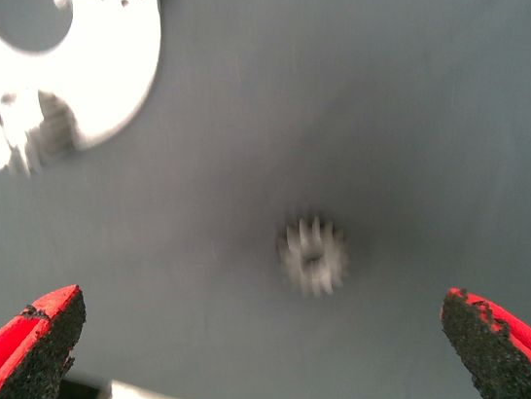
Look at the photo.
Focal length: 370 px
**Question:** In this picture, how far from the camera is the smaller gear located at (311,247)? Write numbers in words.
**Answer:** ten inches

**Question:** Can you tell whether the smaller gear located at (311,247) is broader than 0.88 inches? Answer yes or no.
**Answer:** yes

